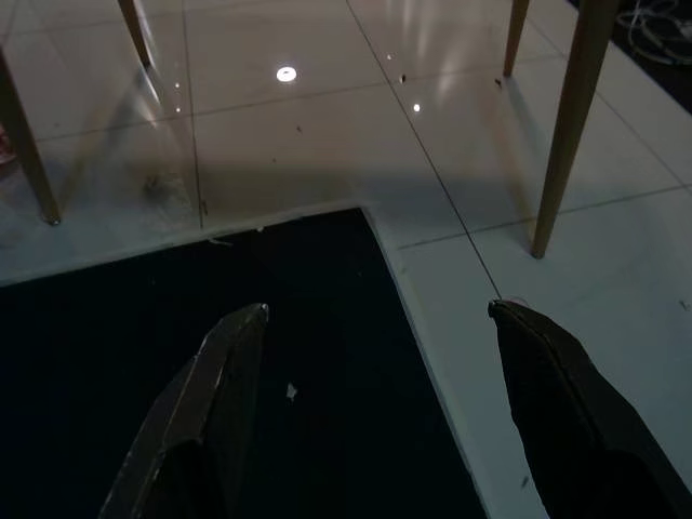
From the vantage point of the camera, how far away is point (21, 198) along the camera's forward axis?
98.6 centimetres

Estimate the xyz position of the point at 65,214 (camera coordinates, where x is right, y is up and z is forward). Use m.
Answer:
(-0.616, 0.091, 0.962)

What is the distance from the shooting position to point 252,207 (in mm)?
978

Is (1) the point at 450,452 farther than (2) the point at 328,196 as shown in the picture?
No

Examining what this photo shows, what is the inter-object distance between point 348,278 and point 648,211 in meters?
0.698

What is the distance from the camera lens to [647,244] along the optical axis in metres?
0.937

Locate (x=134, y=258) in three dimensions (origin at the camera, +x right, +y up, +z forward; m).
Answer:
(-0.435, -0.006, 0.903)

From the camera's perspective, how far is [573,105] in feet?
2.235

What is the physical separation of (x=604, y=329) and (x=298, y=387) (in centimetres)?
58.8

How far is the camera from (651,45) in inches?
51.59

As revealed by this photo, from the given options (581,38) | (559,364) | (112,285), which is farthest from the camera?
(112,285)

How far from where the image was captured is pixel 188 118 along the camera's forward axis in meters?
1.130

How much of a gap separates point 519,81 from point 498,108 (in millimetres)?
139

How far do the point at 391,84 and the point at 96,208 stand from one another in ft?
2.651

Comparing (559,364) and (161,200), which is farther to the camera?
(161,200)

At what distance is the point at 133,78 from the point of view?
1.219m

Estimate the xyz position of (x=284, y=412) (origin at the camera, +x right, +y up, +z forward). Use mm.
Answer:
(-104, -266, 748)

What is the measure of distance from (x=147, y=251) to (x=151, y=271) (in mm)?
53

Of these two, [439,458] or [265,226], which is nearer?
[439,458]

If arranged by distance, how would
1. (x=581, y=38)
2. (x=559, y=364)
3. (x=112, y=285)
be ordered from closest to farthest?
(x=559, y=364) < (x=581, y=38) < (x=112, y=285)

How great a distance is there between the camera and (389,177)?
102.9 centimetres

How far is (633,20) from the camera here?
54.29 inches

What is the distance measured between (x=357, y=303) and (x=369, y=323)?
48mm
